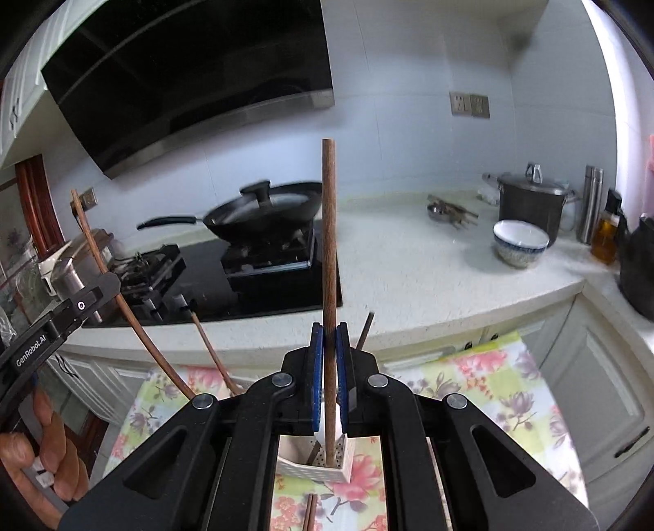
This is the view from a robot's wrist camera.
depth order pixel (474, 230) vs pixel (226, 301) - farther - pixel (474, 230)
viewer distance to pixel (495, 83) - 60.5 centimetres
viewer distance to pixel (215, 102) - 56.5 centimetres
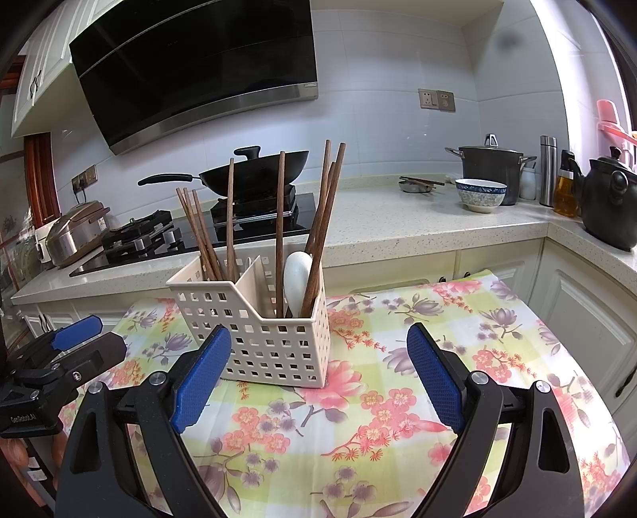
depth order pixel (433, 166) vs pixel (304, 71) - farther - pixel (433, 166)
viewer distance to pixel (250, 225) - 56.8 centimetres
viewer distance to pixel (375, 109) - 81.1 centimetres
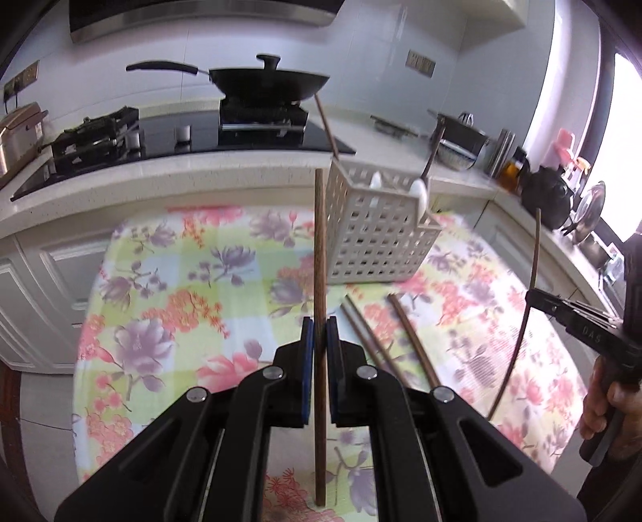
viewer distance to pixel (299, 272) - 34.0 centimetres
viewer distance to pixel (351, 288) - 33.5 centimetres
